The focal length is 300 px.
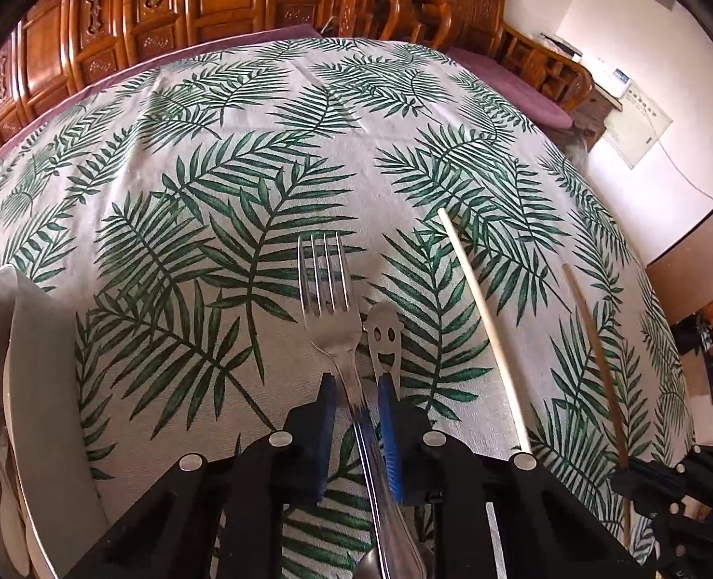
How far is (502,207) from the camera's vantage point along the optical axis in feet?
0.693

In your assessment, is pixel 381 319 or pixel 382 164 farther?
pixel 382 164

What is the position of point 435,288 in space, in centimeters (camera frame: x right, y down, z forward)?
(4.4, -0.1, 16.2)

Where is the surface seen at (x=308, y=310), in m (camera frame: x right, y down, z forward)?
(-0.023, 0.010, 0.144)

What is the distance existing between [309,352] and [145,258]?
11.2 cm

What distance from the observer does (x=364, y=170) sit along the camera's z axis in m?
0.199

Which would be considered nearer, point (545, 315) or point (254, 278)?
point (254, 278)

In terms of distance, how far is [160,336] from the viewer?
12.3 cm

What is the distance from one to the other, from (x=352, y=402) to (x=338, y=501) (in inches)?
1.84

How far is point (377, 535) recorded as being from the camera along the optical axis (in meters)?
0.096

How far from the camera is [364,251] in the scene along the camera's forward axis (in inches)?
6.53

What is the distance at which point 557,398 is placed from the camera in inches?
5.61

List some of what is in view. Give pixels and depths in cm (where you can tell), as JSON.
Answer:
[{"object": "steel fork", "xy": [327, 294], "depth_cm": 14.9}, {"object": "grey tray", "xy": [45, 391]}, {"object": "pale chopstick", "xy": [489, 328], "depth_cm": 15.3}, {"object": "smiley-faced spoon", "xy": [382, 338], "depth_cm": 14.2}]

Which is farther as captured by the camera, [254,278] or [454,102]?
[454,102]

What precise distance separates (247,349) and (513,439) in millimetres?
144

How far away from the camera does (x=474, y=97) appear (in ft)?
1.073

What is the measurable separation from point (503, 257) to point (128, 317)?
0.233 meters

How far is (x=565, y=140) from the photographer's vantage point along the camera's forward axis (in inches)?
31.90
